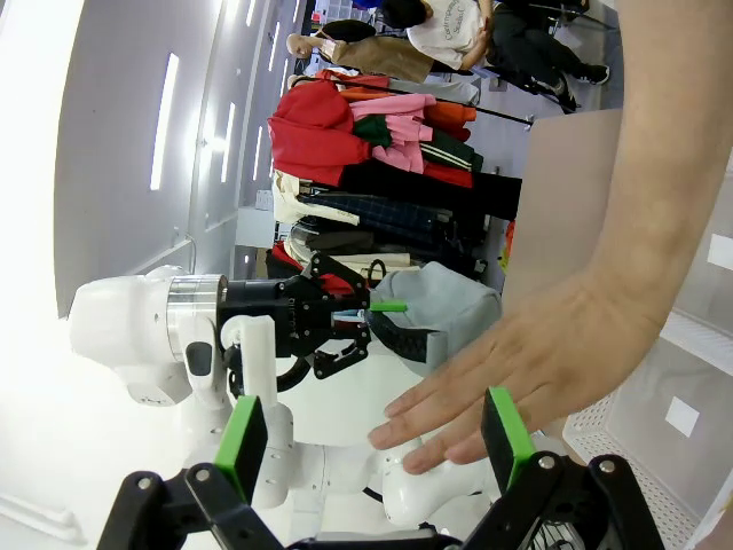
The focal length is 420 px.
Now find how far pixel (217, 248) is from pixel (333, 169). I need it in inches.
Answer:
Around 122 in.
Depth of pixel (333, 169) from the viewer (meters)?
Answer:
The camera is 1.70 m from pixel (333, 169).
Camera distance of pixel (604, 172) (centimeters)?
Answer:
Approximately 59 cm.
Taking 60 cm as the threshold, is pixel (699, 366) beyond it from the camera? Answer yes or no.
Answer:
No.
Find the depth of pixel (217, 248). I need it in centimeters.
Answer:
The camera is 437 cm from pixel (217, 248).
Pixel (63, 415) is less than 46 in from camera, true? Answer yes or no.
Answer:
No.
